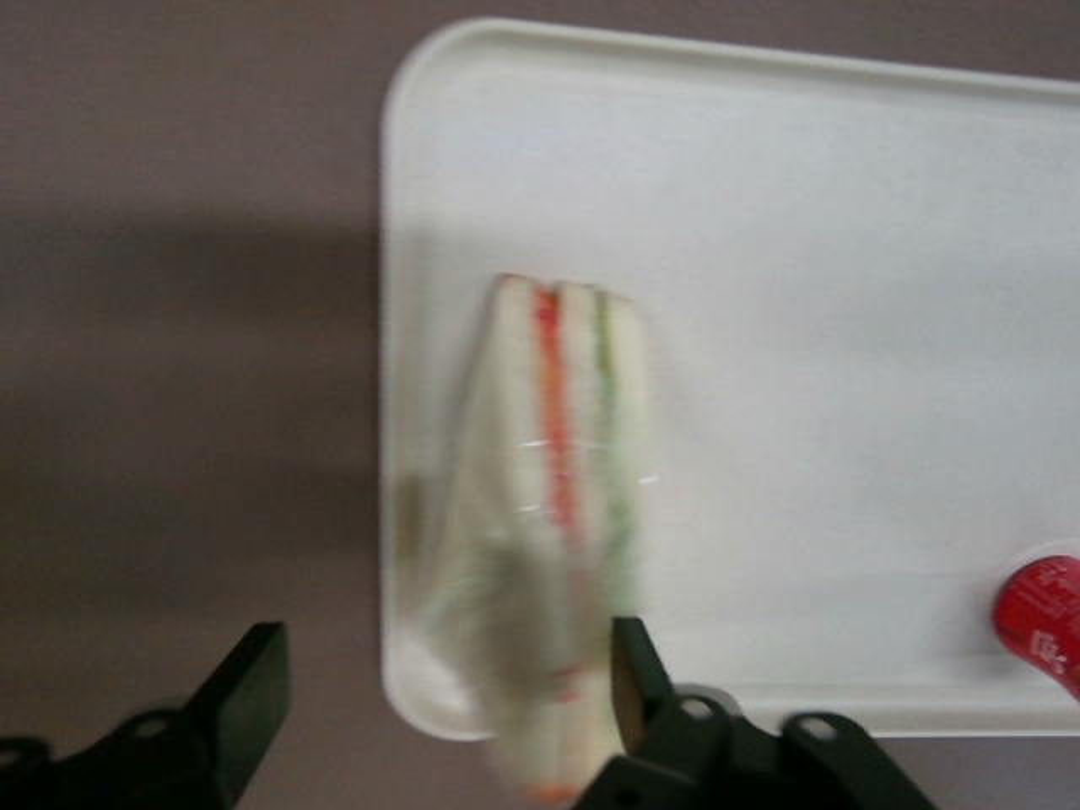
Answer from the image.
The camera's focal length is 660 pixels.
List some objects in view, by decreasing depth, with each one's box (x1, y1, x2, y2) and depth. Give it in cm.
- red can: [992, 555, 1080, 700], 27.0 cm
- white tray: [381, 20, 1080, 739], 23.9 cm
- wrapped sandwich: [425, 275, 646, 802], 17.7 cm

